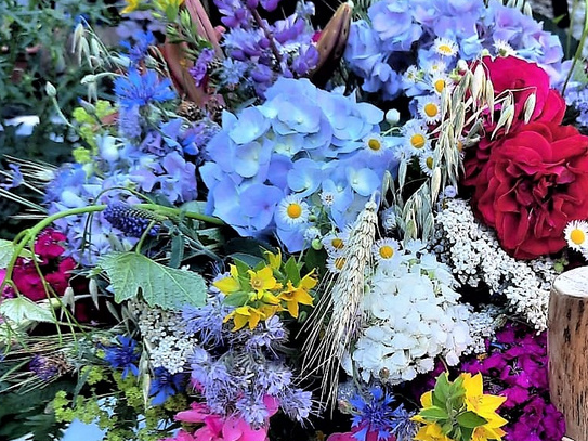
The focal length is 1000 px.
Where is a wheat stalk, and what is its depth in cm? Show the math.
Position in the image: (340, 311)
Edge pixels: (314, 405), (373, 202)
Apparent size = sqrt((373 - 314)**2 + (405 - 202)**2) = 211 px
Physical size ~ 11.8 cm
Distance = focal length * physical size / apparent size = 1000 * 11.8 / 211 = 55.9 cm
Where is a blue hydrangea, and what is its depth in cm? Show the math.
Position in the image: (434, 24)
Edge pixels: (348, 44), (557, 38)
Apparent size = sqrt((557 - 348)**2 + (44 - 38)**2) = 209 px
Physical size ~ 13.6 cm
Distance = focal length * physical size / apparent size = 1000 * 13.6 / 209 = 65.1 cm
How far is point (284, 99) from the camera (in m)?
0.58
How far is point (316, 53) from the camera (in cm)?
64.1
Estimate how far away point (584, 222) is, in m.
0.60
